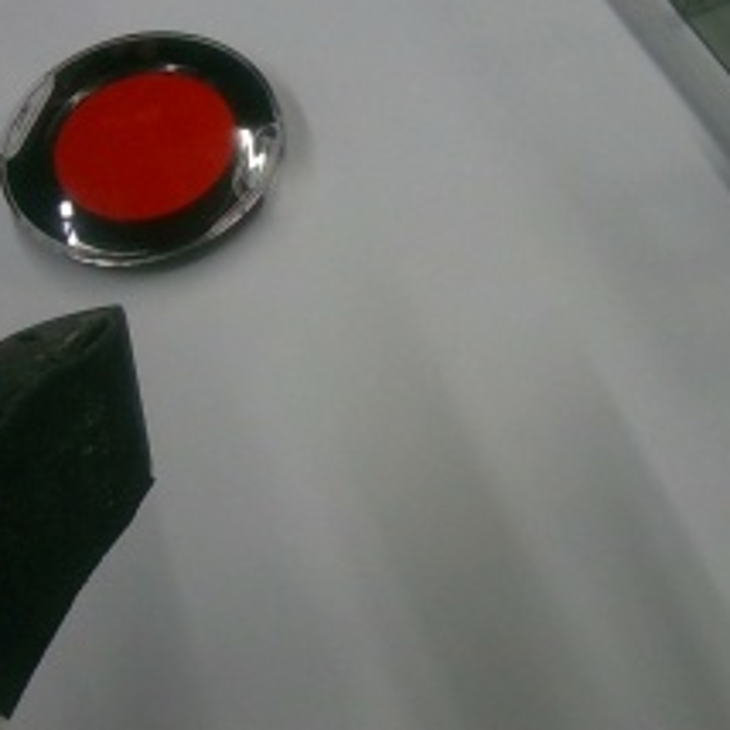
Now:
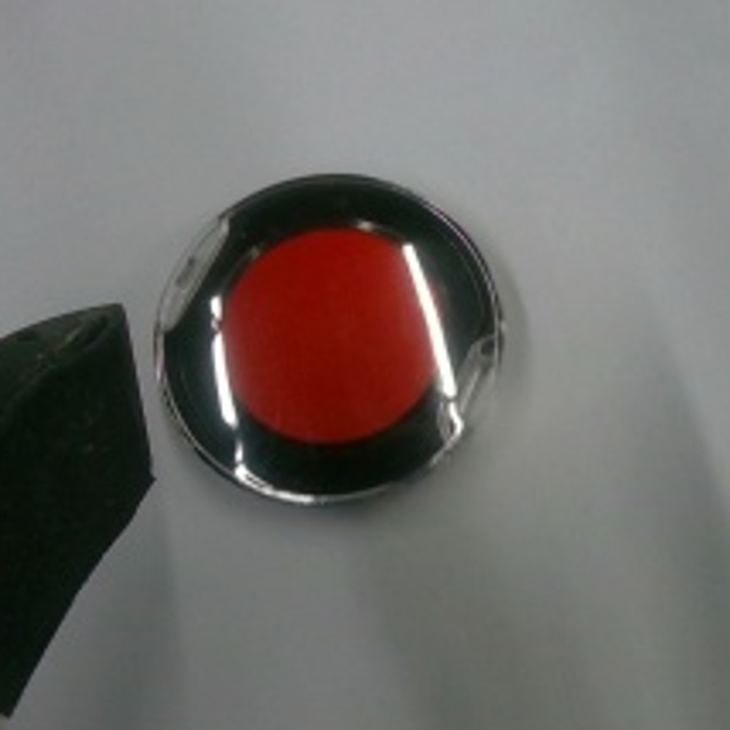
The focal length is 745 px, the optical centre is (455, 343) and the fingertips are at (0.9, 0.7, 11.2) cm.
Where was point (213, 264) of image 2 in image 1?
[43, 108]
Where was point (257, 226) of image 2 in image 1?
[79, 78]
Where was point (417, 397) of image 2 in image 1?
[219, 175]
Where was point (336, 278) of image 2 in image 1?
[148, 105]
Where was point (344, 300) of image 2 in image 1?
[156, 119]
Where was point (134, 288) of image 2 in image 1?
out of view
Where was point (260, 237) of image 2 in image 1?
[83, 85]
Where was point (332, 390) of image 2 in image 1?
[151, 183]
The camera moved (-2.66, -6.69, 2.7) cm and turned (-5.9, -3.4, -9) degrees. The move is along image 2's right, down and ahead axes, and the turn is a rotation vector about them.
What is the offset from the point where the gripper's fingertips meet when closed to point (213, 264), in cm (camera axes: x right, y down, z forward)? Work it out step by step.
Same point in image 1: (43, 108)
Lens distortion: small
Corrected for the turn = (43, 108) rotated by (5.9, 3.4, 9) degrees = (131, -31)
Shift in y = -31 − 264 = -295 px
Pixels from centre = -31 − 343 = -374 px
Depth = (focal length × move down − pixels from centre × move ahead) ÷ shift = (745 × (-6.69) − (-374) × 2.7) ÷ (-295) = (-4984.05 − (-1009.8)) ÷ (-295) = -3974.25 ÷ (-295) = 13.5 cm
Right of the camera = (x − centre x) × depth ÷ focal length = (213 − 455) × 13.5 ÷ 745 = -4.4 cm
Down from the camera = (y − centre y) × depth ÷ focal length = (264 − 343) × 13.5 ÷ 745 = -1.4 cm
From the fingertips = (right, down, depth) − fingertips = (-4.4, -1.4, 13.5) − (0.9, 0.7, 11.2) = (-5.3, -2.1, 2.3) cm
Between the fingers? no
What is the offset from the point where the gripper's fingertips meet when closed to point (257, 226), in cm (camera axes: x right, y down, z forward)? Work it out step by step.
Same point in image 1: (79, 78)
Lens distortion: small
Corrected for the turn = (79, 78) rotated by (5.9, 3.4, 9) degrees = (169, -58)
Shift in y = -58 − 226 = -284 px
Pixels from centre = -58 − 343 = -401 px
Depth = (focal length × move down − pixels from centre × move ahead) ÷ shift = (745 × (-6.69) − (-401) × 2.7) ÷ (-284) = (-4984.05 − (-1082.7)) ÷ (-284) = -3901.35 ÷ (-284) = 13.7 cm
Right of the camera = (x − centre x) × depth ÷ focal length = (257 − 455) × 13.7 ÷ 745 = -3.6 cm
Down from the camera = (y − centre y) × depth ÷ focal length = (226 − 343) × 13.7 ÷ 745 = -2.2 cm
From the fingertips = (right, down, depth) − fingertips = (-3.6, -2.2, 13.7) − (0.9, 0.7, 11.2) = (-4.5, -2.9, 2.5) cm
Between the fingers? no
